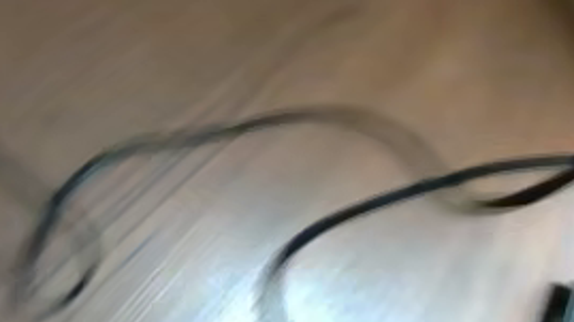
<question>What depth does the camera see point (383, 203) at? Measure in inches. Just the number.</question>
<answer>18.4</answer>
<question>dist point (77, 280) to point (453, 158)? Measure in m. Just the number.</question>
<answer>0.334</answer>
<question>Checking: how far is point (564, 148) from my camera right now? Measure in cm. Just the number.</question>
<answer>70.3</answer>
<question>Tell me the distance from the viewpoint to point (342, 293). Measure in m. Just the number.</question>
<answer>0.417</answer>
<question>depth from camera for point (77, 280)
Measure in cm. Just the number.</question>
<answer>29.9</answer>
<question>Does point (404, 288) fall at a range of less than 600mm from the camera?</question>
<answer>yes</answer>
